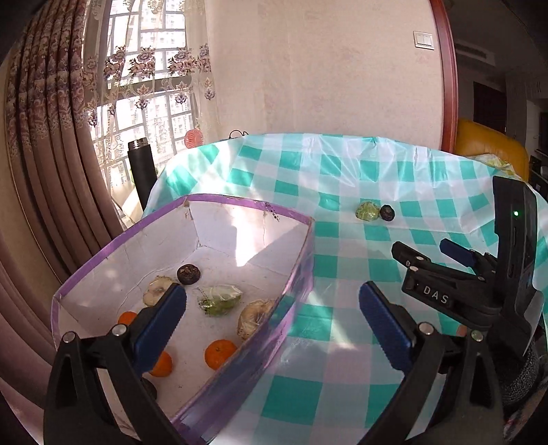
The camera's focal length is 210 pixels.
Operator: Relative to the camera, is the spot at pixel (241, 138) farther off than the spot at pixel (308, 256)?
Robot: Yes.
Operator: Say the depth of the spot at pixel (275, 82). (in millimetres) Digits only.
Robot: 889
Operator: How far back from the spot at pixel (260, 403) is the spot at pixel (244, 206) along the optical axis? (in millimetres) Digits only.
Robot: 159
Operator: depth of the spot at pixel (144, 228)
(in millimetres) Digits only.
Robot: 303
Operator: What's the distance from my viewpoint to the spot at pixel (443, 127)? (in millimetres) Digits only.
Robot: 618
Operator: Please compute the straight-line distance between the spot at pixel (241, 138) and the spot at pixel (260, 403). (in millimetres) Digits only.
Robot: 628
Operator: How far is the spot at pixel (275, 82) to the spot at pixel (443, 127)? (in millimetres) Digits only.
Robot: 815
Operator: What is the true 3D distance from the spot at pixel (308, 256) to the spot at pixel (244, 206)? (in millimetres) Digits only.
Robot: 142
